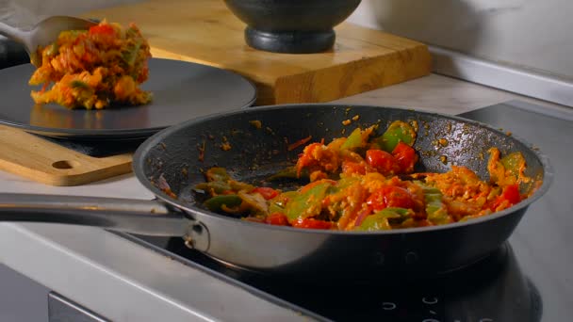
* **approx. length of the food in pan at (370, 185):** 9.0 inches
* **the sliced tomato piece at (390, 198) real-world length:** 1.2 inches
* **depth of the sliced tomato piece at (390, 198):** 33.5 inches
